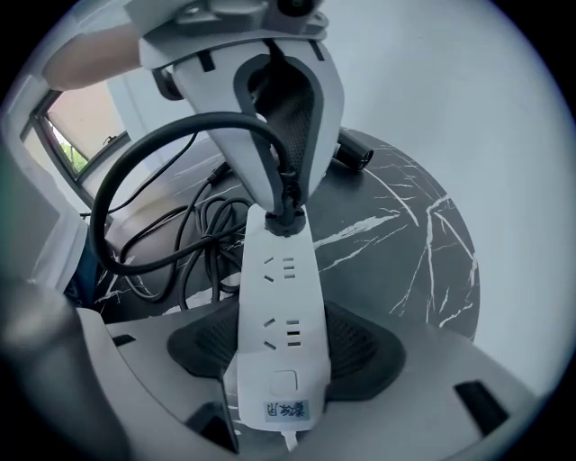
Compute the depth of the black plug at (283, 214) in camera coordinates. Measure in centimeters. Number only. -> 9.3
Compute the depth of the white power strip at (278, 332) in camera coordinates. Measure in centimeters. Number only. -> 7.2
Compute the depth of the spot at (296, 348) in camera coordinates. Measure in centimeters. Number only. -> 6.5
Compute the depth of the spot at (390, 130) in camera coordinates. Measure in centimeters. Number only. -> 29.4
Compute the depth of the spot at (379, 122) in camera coordinates. Measure in centimeters. Number only. -> 30.7
